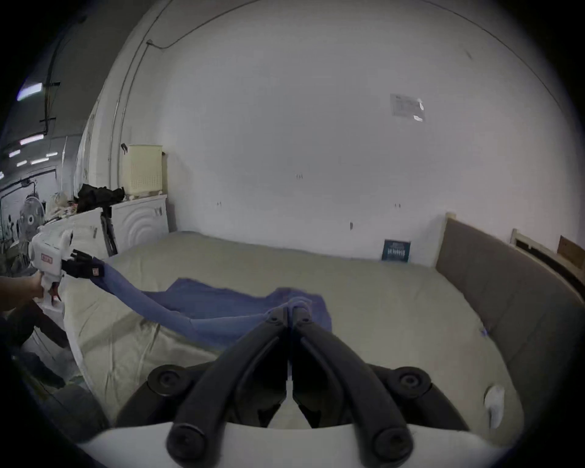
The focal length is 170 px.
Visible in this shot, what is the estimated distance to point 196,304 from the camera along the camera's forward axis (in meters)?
0.51

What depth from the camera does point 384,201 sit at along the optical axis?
933 mm

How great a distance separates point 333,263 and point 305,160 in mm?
640

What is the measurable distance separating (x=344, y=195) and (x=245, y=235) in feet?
2.50

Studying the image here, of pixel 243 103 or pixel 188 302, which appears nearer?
pixel 188 302

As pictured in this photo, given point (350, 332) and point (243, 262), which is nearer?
point (350, 332)

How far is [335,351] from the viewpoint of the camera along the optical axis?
0.06 metres

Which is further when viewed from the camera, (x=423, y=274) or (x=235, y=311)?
(x=423, y=274)

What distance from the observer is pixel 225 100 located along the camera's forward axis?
3.435 feet

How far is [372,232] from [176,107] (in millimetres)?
2149

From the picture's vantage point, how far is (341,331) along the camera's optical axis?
44.9 cm

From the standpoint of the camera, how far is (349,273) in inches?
31.52

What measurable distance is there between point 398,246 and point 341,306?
0.66 metres

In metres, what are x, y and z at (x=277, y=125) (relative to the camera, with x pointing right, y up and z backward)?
(-0.100, 0.718, -1.000)

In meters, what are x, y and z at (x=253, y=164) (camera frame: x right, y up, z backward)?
(-0.271, 0.486, -1.117)

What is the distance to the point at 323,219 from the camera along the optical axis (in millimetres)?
1071

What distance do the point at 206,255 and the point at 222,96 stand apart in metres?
1.25

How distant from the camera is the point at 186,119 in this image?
3.927 feet

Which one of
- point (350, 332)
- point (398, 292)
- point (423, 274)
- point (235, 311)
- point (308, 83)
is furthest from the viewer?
point (308, 83)

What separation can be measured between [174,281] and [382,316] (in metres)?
0.84

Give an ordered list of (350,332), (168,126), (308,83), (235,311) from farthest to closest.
(168,126), (308,83), (235,311), (350,332)

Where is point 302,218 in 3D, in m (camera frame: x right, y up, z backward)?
(0.065, 0.105, -1.108)

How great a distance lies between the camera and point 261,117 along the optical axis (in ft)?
3.33
